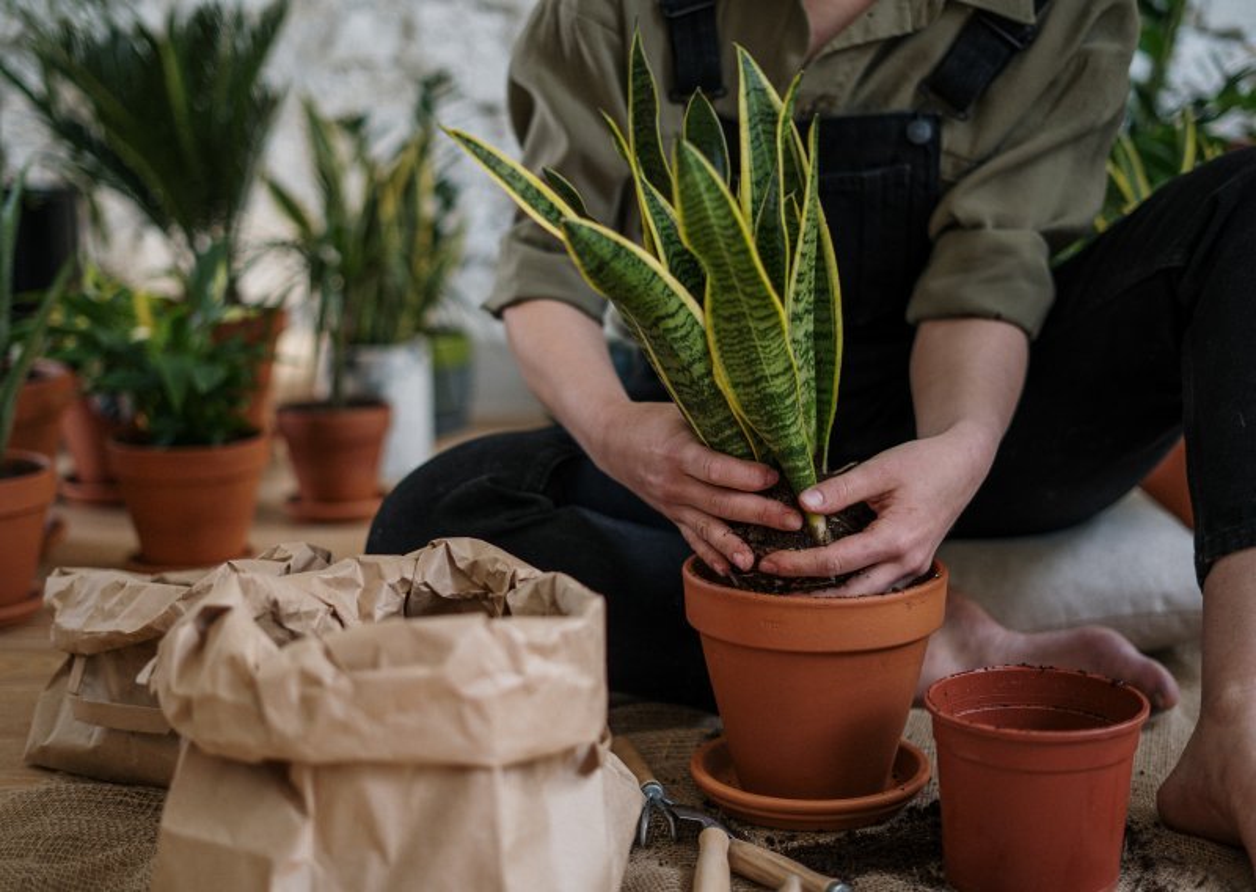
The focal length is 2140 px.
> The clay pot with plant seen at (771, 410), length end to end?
Somewhere around 0.45 m.
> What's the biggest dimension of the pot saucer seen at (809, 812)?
It measures roughly 0.13 m.
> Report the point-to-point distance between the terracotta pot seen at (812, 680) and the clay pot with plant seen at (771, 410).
That's roughly 0.16 m.
